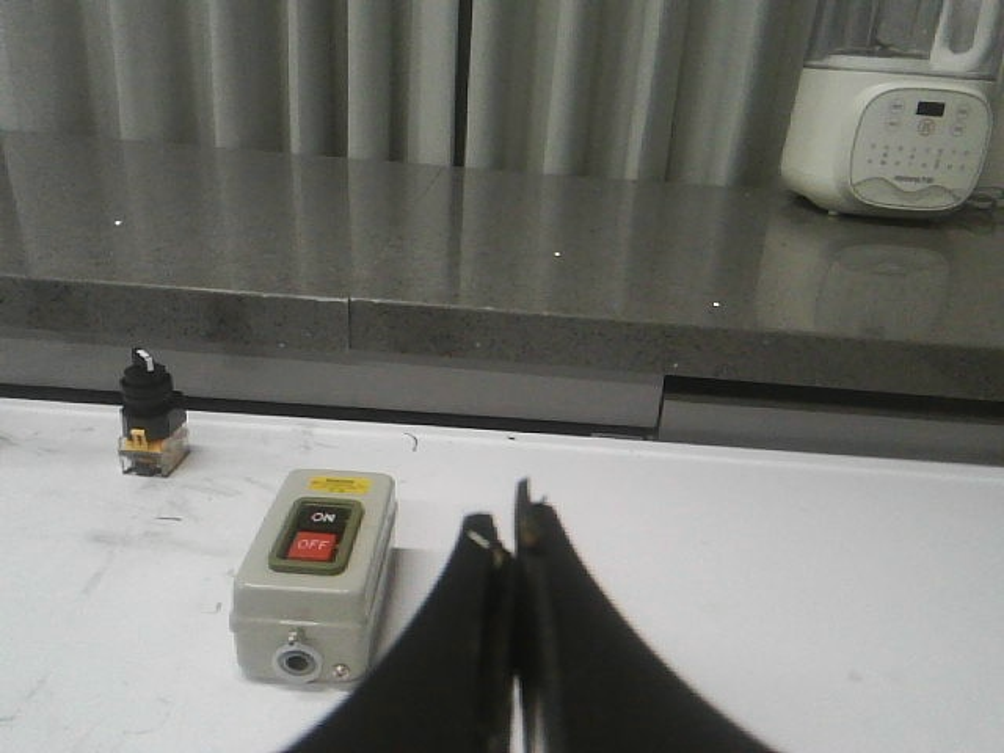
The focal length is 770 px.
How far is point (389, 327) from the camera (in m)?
0.528
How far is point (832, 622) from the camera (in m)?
0.396
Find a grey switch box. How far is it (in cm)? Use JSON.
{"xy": [314, 573], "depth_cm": 32.6}
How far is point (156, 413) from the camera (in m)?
0.465
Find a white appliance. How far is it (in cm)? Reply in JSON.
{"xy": [894, 118], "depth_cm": 83.3}
